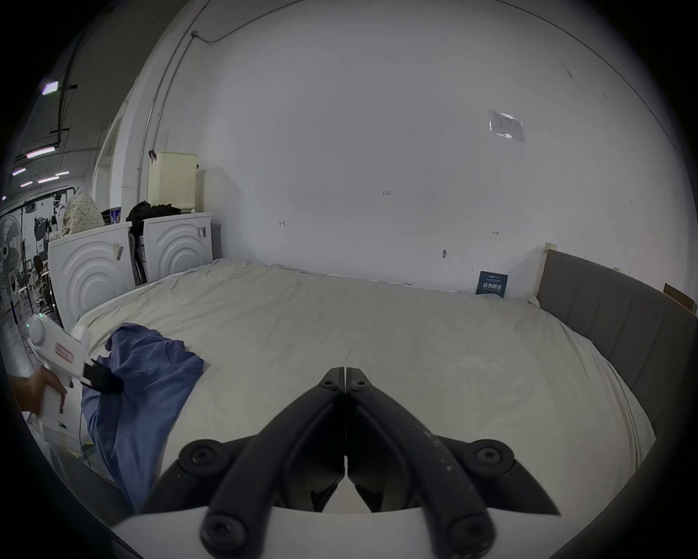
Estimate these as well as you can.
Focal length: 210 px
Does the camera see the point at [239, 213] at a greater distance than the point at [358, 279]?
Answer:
yes
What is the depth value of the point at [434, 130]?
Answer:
0.837 m
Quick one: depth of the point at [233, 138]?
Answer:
1.177 m
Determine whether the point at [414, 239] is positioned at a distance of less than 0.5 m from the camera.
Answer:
no
